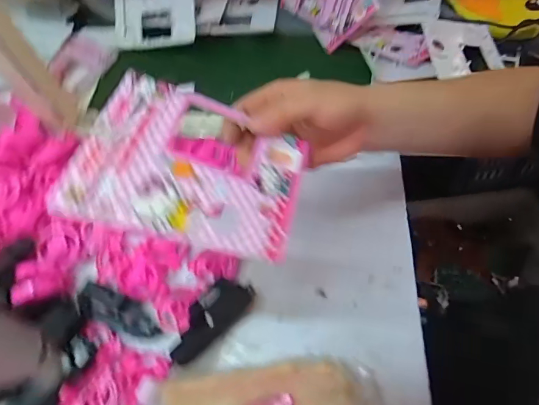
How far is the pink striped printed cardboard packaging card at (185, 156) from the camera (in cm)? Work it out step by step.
Edges: (81, 140), (298, 194)
Real size: about 15.3 cm
Size in pixels = sqrt((298 - 81)^2 + (194 - 140)^2) = 224 px
Focal length: about 400 px
Depth = focal length * real size / size in pixels = 400 * 15.3 / 224 = 27.3 cm
